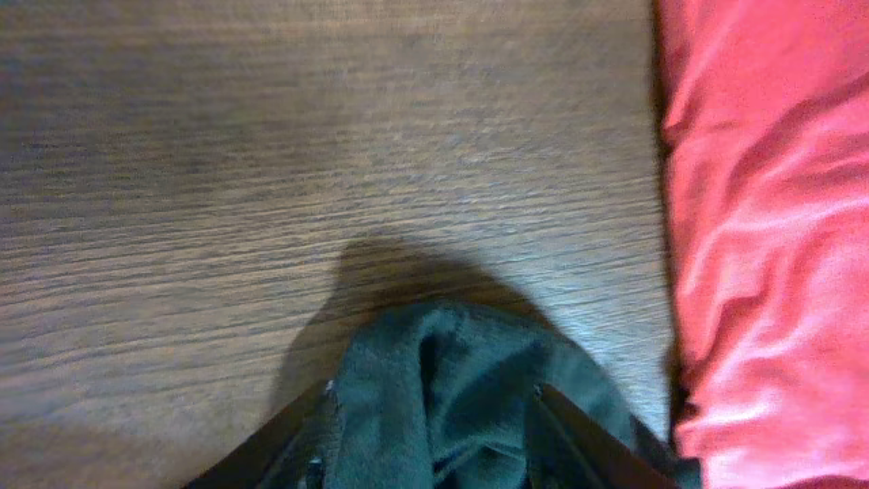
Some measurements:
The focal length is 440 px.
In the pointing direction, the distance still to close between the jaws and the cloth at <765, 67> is 10.6 cm.
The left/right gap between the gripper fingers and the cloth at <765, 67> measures 12.5 cm to the right.
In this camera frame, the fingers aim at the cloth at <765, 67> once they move up.
